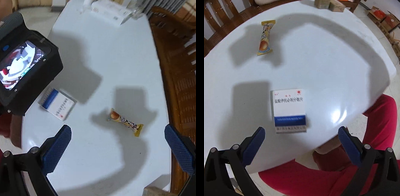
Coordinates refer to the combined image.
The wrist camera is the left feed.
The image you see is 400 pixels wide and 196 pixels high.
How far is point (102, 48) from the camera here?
0.395 m

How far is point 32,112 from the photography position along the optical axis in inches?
11.18

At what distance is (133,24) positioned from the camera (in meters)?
0.488

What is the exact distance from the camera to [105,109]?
12.94 inches

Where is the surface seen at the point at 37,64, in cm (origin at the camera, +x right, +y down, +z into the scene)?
(-6.3, -3.2, 10.2)

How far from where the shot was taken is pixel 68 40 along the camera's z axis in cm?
37.8

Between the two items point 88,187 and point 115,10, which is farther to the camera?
point 115,10

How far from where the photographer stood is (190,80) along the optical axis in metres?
0.814

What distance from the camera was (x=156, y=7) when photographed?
71.3cm

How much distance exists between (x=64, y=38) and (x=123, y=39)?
0.237m

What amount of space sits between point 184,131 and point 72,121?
0.772 m

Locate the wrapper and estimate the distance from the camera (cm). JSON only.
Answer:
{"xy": [125, 122], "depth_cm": 30.2}

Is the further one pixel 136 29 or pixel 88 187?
pixel 136 29

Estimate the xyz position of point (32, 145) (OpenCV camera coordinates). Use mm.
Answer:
(-180, 124, 256)

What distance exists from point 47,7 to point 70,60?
1.511 metres

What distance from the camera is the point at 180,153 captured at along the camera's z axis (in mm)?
69

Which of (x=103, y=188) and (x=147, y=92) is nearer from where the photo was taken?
(x=103, y=188)

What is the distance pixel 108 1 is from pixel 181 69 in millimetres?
843
